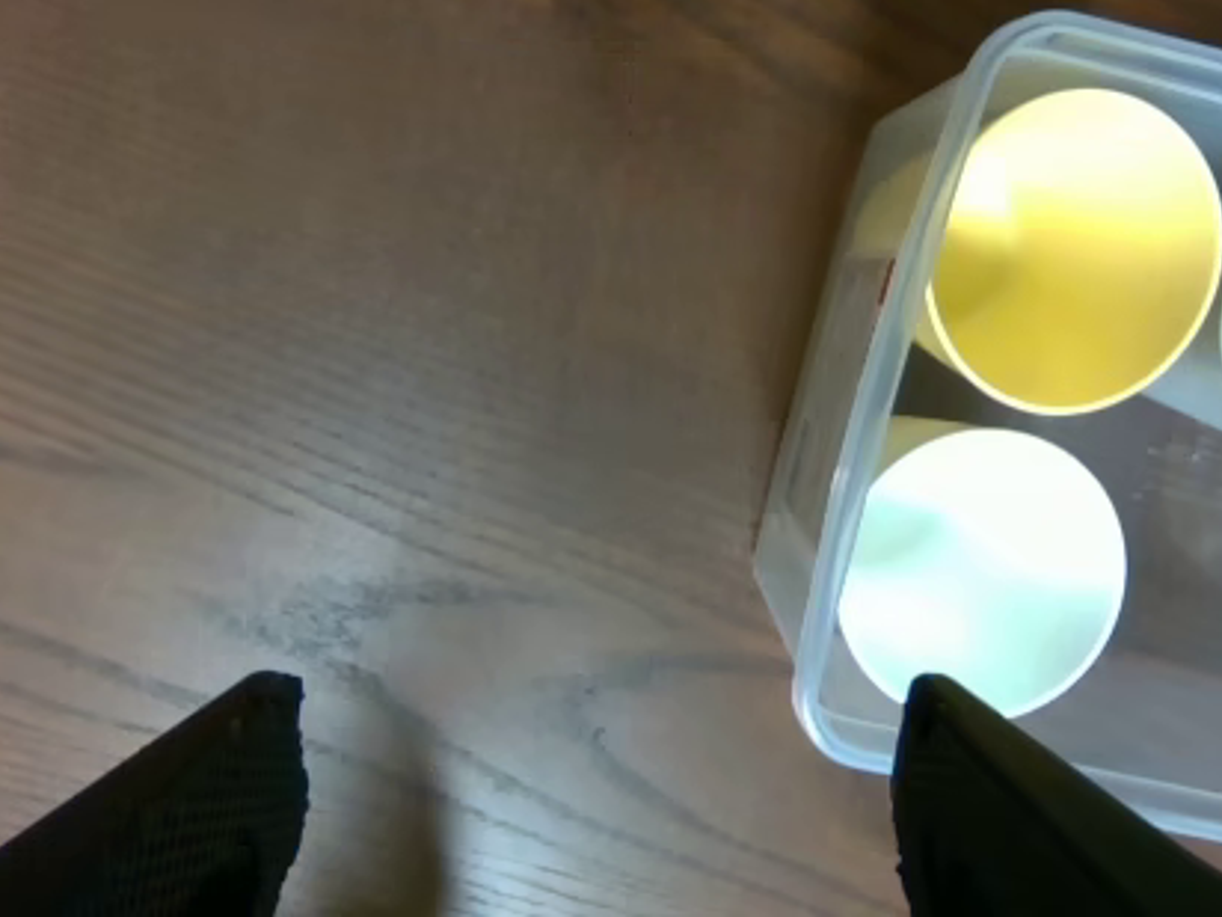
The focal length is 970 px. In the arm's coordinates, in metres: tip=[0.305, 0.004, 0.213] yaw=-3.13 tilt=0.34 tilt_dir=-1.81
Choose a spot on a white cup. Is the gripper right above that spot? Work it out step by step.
White cup: at (983, 589)
Where the gripper would land: (524, 400)
Offset right in the image ≈ 0.115 m
Offset up in the image ≈ -0.036 m
Image right, in the arm's axes = (cos(yaw), sin(yaw)) = (cos(-3.13), sin(-3.13)) = (-1.000, -0.012)
Image up, in the arm's axes = (-sin(yaw), cos(yaw)) = (0.012, -1.000)
Move = offset right × image right + offset up × image up = 0.115 × (-1.000, -0.012) + (-0.036) × (0.012, -1.000) = (-0.115, 0.035) m
Target = tip + move = (0.305, 0.004) + (-0.115, 0.035) = (0.190, 0.039) m
Length of the move = √((-0.115)² + 0.035²) = 0.120 m
Lined up (within 0.02 m)? 0.120 ≥ 0.02, so no
